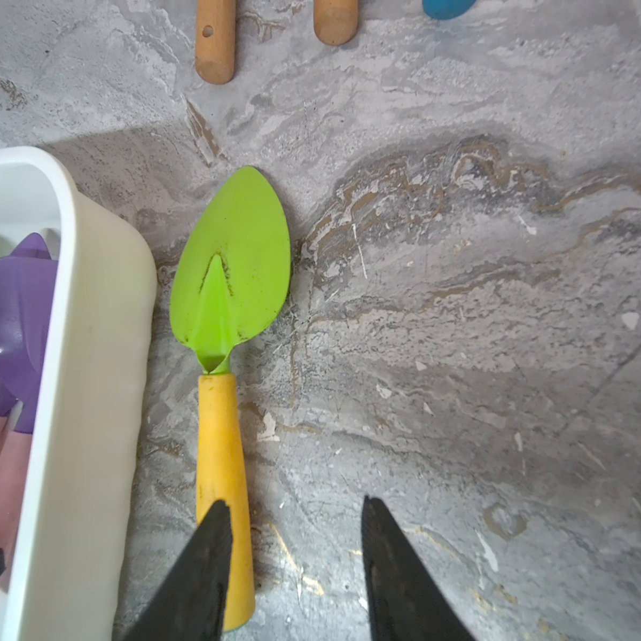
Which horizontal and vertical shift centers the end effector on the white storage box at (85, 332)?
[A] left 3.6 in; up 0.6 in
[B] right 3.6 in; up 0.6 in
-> A
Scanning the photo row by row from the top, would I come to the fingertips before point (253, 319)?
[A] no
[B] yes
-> A
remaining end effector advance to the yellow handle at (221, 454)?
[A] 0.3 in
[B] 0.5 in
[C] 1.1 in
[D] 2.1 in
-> D
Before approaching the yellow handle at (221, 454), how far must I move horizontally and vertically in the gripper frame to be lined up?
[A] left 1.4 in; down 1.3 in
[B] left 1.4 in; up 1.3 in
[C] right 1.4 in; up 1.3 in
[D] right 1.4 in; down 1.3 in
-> A
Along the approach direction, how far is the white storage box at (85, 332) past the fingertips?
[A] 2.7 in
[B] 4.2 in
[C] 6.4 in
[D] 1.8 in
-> A
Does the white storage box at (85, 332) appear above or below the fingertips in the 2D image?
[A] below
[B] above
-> B
